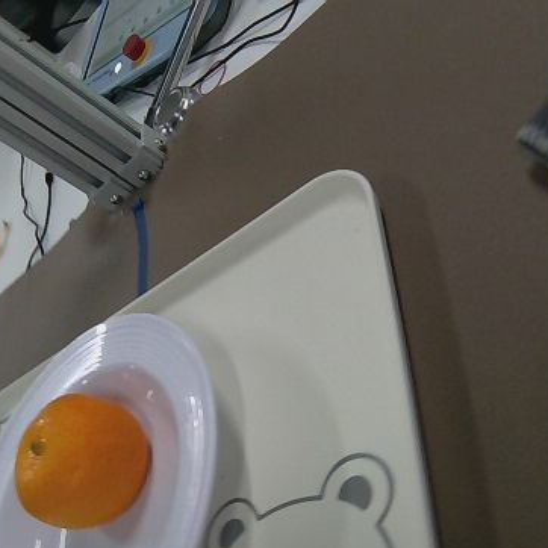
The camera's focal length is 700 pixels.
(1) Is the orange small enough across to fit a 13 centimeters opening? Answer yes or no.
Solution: yes
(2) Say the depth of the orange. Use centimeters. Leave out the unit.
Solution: 32.7
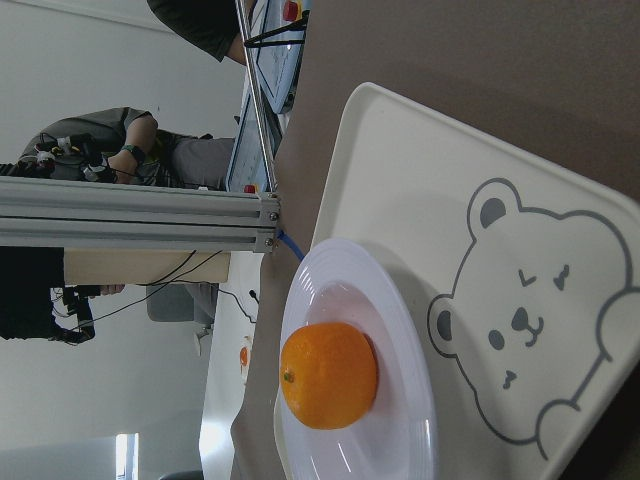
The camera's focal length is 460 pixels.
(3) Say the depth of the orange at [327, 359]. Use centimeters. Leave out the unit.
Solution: 29.8
